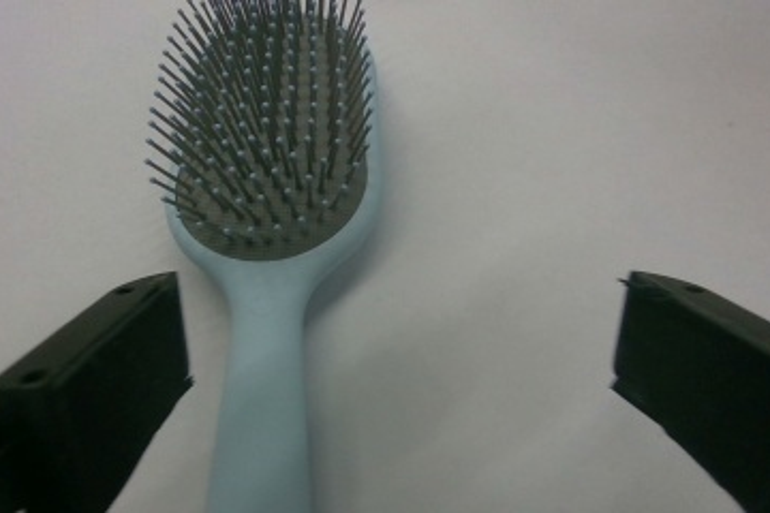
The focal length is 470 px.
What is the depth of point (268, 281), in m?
0.138
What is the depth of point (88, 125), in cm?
18.8
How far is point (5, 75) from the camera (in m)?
0.203
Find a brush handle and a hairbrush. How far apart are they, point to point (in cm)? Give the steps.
Brush handle: pixel (262, 458), depth ~ 11.7 cm
Hairbrush: pixel (264, 140), depth ~ 12.7 cm
Offset across the image ~ 8.3 cm
Depth offset = 12.7 - 11.7 = 1.0 cm
Distance = sqrt(offset across the image**2 + depth offset**2) = sqrt(8.3**2 + 1.0**2) = 8.4 cm
